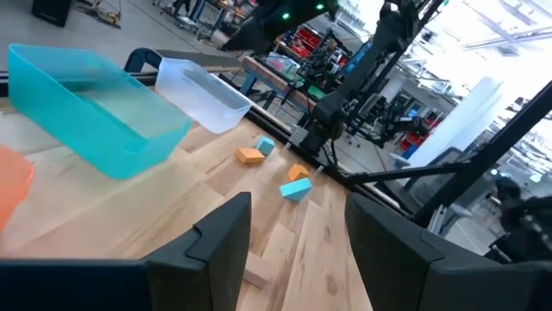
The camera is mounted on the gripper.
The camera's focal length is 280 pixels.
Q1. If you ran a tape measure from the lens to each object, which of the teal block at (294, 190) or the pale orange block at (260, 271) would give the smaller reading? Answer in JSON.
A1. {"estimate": "the pale orange block"}

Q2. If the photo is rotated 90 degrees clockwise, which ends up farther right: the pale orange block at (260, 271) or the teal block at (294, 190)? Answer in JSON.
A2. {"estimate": "the teal block"}

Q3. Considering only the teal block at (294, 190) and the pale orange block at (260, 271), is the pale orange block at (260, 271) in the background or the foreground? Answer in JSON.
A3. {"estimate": "the foreground"}

